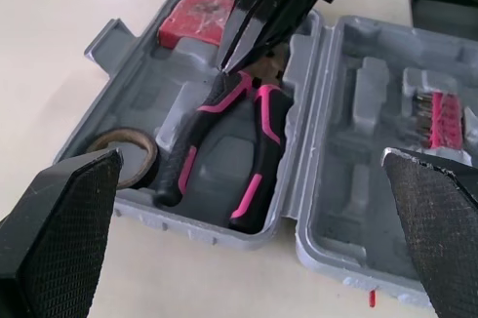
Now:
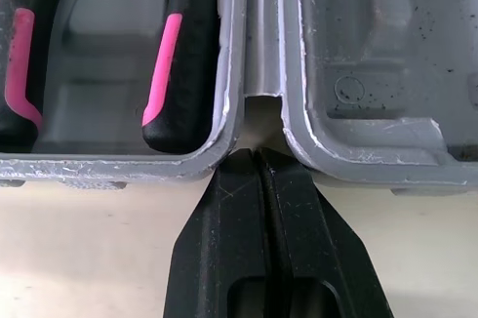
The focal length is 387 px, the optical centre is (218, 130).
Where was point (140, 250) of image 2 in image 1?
[188, 280]
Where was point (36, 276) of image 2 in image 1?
[131, 284]
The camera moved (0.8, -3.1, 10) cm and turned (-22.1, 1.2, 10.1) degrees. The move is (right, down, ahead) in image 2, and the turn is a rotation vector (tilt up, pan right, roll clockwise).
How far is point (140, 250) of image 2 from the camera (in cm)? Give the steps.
Match in image 1: (188, 280)
Lens distortion: small
Without the rotation = (188, 280) rotated by (22.1, -1.2, -10.1) degrees = (194, 128)
Shift in y = 128 - 250 = -122 px
Pixels from centre = 128 - 130 = -2 px
Depth = (focal length * move down - pixels from centre * move ahead) / shift = (387 * (-3.1) - (-2) * 10) / (-122) = (-1199.7 - (-20)) / (-122) = -1179.7 / (-122) = 9.7 cm
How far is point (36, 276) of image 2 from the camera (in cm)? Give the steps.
Match in image 1: (131, 284)
Lens distortion: small
Without the rotation = (131, 284) rotated by (22.1, -1.2, -10.1) degrees = (143, 141)
Shift in y = 141 - 276 = -135 px
Pixels from centre = 141 - 130 = 11 px
Depth = (focal length * move down - pixels from centre * move ahead) / shift = (387 * (-3.1) - 11 * 10) / (-135) = (-1199.7 - 110) / (-135) = -1309.7 / (-135) = 9.7 cm
